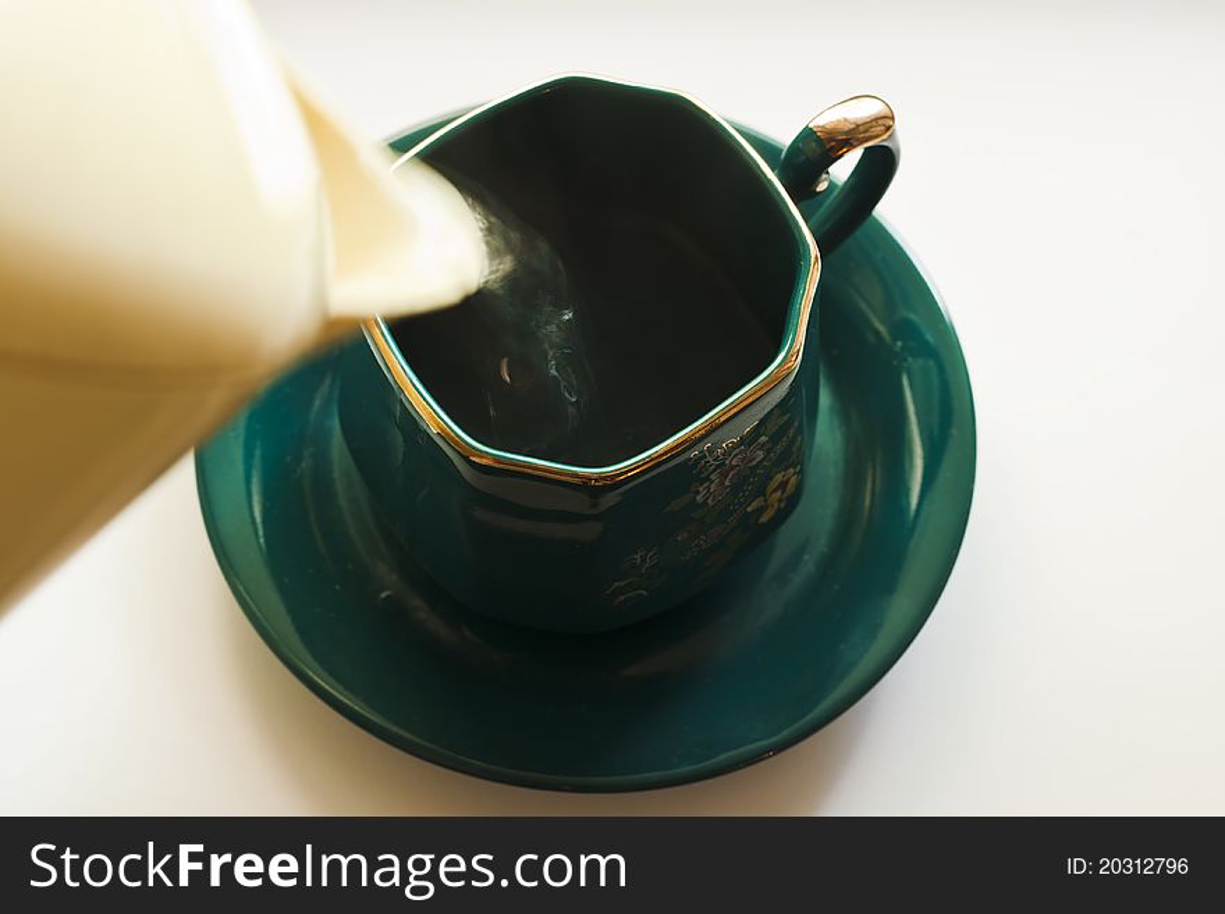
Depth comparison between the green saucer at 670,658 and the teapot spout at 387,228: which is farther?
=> The green saucer
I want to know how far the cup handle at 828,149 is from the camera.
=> 34 centimeters
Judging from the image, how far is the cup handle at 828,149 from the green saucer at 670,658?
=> 10 centimeters
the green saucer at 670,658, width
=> 13 centimeters
